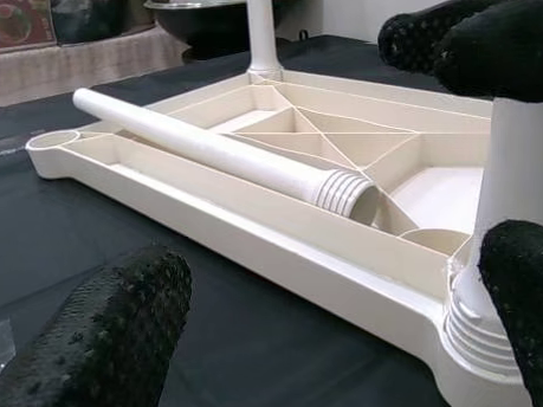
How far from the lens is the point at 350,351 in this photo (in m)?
0.255

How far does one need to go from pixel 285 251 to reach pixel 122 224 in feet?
0.571

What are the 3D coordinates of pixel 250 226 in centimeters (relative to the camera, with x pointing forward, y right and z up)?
(30.5, -1.3, -1.5)

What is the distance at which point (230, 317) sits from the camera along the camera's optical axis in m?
0.288

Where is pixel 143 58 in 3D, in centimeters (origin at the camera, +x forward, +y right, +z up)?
(122.7, -31.9, 36.4)

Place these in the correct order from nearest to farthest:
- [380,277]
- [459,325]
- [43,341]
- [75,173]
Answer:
[43,341] → [459,325] → [380,277] → [75,173]

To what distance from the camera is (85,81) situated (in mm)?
1180

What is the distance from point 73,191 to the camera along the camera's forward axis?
1.516 feet

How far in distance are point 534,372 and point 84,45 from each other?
4.137 ft

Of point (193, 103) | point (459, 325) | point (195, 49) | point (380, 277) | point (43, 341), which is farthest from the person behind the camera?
point (195, 49)

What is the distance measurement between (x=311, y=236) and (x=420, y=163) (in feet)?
0.618

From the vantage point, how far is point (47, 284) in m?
0.341

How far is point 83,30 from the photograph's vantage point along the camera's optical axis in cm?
117.4

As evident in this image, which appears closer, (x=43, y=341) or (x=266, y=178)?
(x=43, y=341)

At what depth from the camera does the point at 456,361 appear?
203 mm

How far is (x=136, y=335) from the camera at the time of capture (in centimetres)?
7.5

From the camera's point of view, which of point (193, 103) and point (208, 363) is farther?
point (193, 103)

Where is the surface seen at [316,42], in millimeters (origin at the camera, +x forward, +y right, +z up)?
(973, 93, 329)

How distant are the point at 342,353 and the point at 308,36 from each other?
0.950 metres

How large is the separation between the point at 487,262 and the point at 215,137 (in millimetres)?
317

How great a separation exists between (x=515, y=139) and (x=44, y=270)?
32.7cm

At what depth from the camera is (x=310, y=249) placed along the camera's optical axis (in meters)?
0.283

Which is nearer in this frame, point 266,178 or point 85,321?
point 85,321
